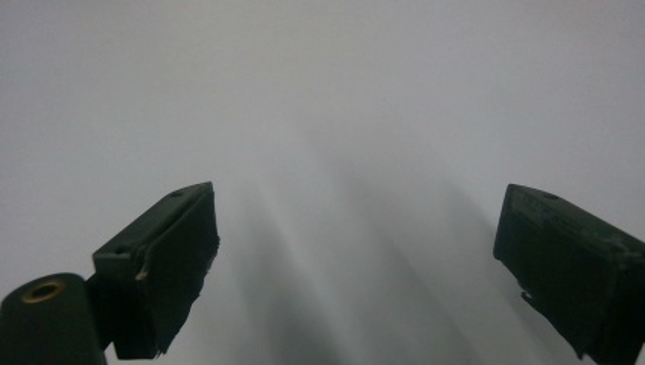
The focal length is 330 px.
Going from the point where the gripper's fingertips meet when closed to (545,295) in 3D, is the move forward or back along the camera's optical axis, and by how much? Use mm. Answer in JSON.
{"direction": "back", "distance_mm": 37}

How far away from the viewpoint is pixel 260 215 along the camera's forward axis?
14.4cm

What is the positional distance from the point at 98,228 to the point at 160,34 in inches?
5.24

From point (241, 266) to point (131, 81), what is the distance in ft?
0.433

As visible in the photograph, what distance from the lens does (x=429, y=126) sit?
16.6 cm

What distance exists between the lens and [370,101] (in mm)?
175

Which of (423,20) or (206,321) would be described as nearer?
(206,321)

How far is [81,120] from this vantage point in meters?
0.174

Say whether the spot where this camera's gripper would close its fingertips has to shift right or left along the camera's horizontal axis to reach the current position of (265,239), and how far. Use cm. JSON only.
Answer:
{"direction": "left", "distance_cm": 3.2}

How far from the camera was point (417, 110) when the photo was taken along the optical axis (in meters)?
0.172

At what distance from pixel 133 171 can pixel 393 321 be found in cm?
13.4

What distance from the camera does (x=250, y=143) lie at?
16.3 centimetres

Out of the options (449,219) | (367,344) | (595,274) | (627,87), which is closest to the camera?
(595,274)

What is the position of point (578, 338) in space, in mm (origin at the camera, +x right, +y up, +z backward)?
(53, -32, -67)

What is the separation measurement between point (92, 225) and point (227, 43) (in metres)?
0.128

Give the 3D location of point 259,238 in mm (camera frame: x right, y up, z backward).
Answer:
(-26, -23, -138)

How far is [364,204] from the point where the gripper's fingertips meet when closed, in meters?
0.034

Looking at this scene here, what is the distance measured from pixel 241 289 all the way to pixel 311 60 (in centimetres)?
13.3

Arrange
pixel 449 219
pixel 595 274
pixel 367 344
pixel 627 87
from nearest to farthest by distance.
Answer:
pixel 595 274
pixel 367 344
pixel 449 219
pixel 627 87

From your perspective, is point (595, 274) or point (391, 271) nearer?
point (595, 274)

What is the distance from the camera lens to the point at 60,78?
0.191 metres

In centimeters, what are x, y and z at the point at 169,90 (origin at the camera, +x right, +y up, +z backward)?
(-8.5, 5.2, -18.3)

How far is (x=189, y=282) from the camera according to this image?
78mm

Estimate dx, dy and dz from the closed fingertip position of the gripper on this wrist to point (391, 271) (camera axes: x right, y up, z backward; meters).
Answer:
(0.019, -0.026, -0.018)

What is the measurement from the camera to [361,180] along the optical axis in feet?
0.496

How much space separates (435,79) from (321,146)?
0.254ft

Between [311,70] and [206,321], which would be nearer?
[206,321]
